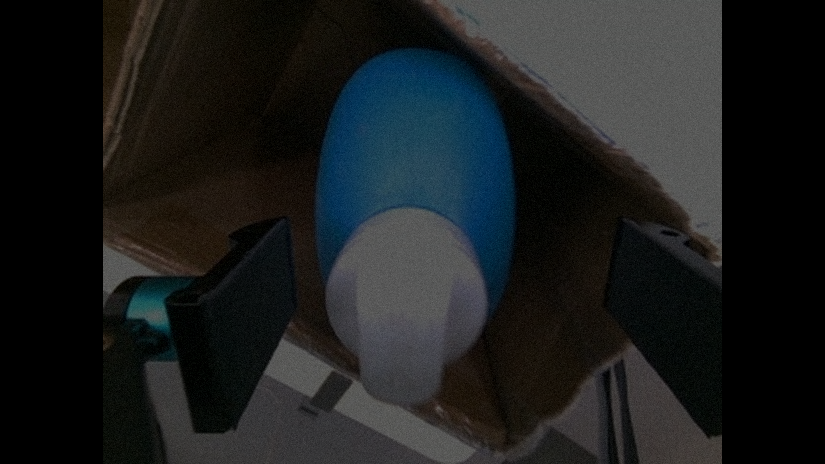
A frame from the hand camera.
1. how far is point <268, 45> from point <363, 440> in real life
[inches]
13.5 inches
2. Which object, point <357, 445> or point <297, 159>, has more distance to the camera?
point <357, 445>
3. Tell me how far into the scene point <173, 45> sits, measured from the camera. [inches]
4.3 inches
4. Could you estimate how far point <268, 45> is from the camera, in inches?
7.7 inches
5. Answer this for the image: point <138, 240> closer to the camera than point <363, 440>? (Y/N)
Y
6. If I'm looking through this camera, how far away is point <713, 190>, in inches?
10.7 inches
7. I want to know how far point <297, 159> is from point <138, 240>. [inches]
5.0 inches
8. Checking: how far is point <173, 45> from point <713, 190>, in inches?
12.0 inches
